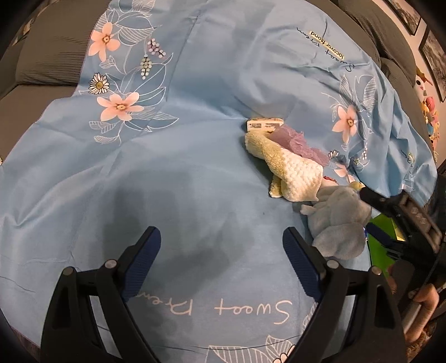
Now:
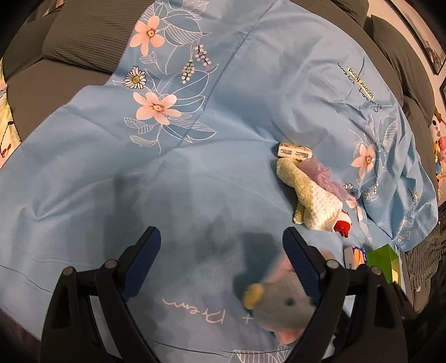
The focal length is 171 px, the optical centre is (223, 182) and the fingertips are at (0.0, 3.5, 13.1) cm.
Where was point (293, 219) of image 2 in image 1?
[270, 193]
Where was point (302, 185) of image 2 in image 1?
[271, 153]
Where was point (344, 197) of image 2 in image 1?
[325, 162]
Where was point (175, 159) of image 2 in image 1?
[132, 148]
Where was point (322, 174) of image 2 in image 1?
[295, 140]
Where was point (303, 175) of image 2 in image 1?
[272, 143]
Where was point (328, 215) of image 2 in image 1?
[308, 183]
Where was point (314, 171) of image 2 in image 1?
[286, 139]
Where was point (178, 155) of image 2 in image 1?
[134, 144]
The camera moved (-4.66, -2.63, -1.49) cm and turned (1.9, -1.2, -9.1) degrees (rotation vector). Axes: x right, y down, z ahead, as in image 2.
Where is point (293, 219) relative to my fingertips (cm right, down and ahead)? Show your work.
In image 1: (270, 193)
Lens distortion: too large to triangulate
Depth ≈ 26.5 cm
Right of the camera ≈ 11.8 cm
Down from the camera ≈ 6.1 cm
From the fingertips = (right, down, depth) - fingertips = (11.8, 6.1, 26.5) - (0.0, 3.5, 13.1) = (11.8, 2.6, 13.4) cm
If I closed now, would that point be between the fingertips? no
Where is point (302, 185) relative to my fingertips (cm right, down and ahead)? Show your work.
In image 1: (271, 153)
Lens distortion: too large to triangulate
Depth ≈ 25.6 cm
Right of the camera ≈ 12.7 cm
Down from the camera ≈ 0.4 cm
From the fingertips = (right, down, depth) - fingertips = (12.7, 0.4, 25.6) - (0.0, 3.5, 13.1) = (12.7, -3.1, 12.5) cm
If I closed now, would that point be between the fingertips? no
